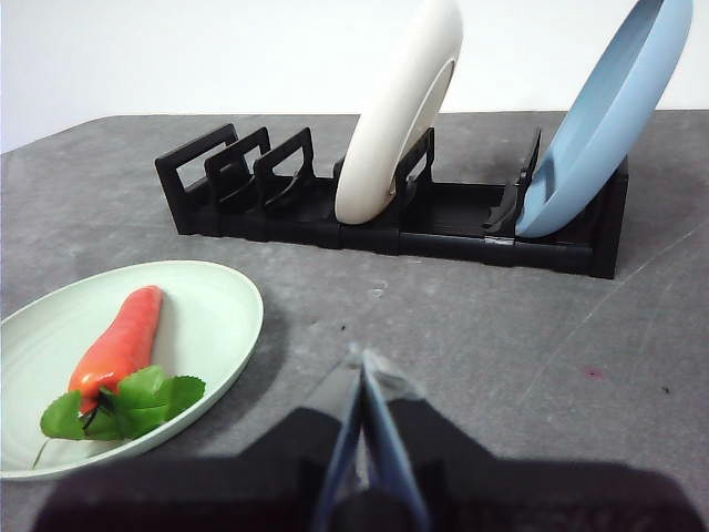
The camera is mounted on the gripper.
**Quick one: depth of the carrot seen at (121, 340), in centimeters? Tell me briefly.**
Around 30.1 centimeters.

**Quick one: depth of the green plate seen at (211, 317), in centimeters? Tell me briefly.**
Around 36.7 centimeters.

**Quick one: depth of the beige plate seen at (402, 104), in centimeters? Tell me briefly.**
Around 33.3 centimeters.

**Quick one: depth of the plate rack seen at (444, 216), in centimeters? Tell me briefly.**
Around 46.4 centimeters.

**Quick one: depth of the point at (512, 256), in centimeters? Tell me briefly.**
Around 38.2 centimeters.

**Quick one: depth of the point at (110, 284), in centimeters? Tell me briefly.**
Around 39.2 centimeters.

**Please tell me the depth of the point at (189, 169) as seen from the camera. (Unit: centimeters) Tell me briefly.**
It's about 60.8 centimeters away.

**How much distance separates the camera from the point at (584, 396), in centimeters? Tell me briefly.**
I'd say 27.4 centimeters.

